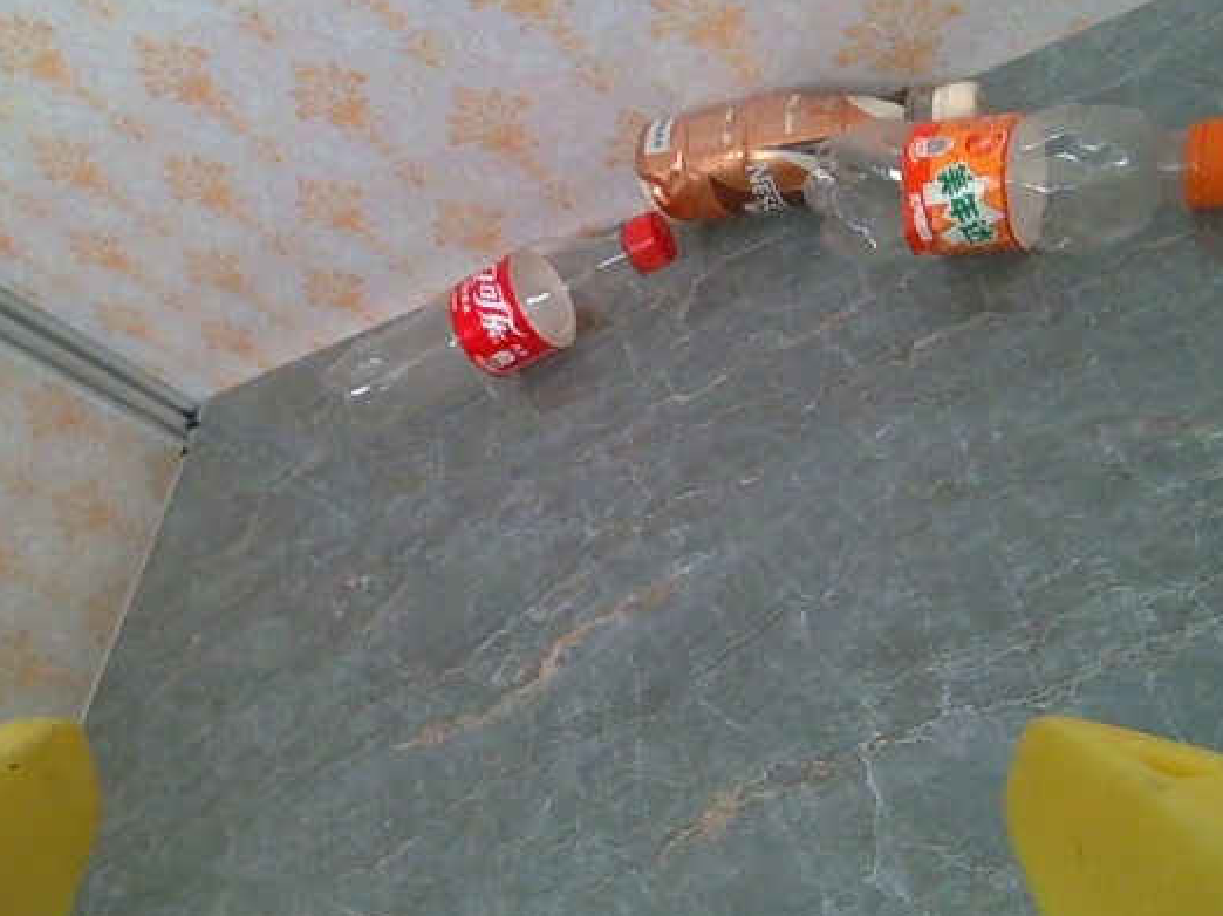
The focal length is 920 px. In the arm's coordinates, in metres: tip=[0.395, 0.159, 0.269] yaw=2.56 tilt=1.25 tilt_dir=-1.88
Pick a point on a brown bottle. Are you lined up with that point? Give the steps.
Brown bottle: pixel (722, 160)
Going straight down, the gripper lands: below the picture
Gap right in the picture: about -0.039 m
Gap up in the picture: about 0.356 m
Picture right, in the arm's axes = (cos(yaw), sin(yaw)) = (cos(2.56), sin(2.56)) = (-0.836, 0.549)
Picture up, in the arm's axes = (-sin(yaw), cos(yaw)) = (-0.549, -0.836)
Move = gap right * picture right + gap up * picture up = -0.039 * (-0.836, 0.549) + 0.356 * (-0.549, -0.836) = (-0.163, -0.319) m
Goal = tip + move = (0.395, 0.159) + (-0.163, -0.319) = (0.232, -0.160) m
Length of the move = sqrt((-0.163)^2 + (-0.319)^2) = 0.358 m
Lined up (within 0.02 m)? 0.358 >= 0.02, so no
